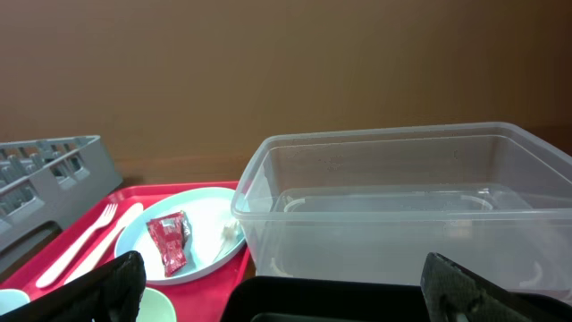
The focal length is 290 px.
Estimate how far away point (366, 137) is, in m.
0.385
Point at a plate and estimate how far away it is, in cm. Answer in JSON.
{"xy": [203, 202], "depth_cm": 45.4}
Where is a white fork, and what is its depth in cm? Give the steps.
Position in the image: (60, 264)
Edges: (39, 287), (116, 205)
Size in pixels = √((116 - 39)² + (287 - 205)²) = 112 px
True size ≈ 15.4 cm
Depth = focal length × true size / size in pixels = 290 × 15.4 / 112 = 39.9 cm
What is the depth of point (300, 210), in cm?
41.3
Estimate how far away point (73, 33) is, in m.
0.575
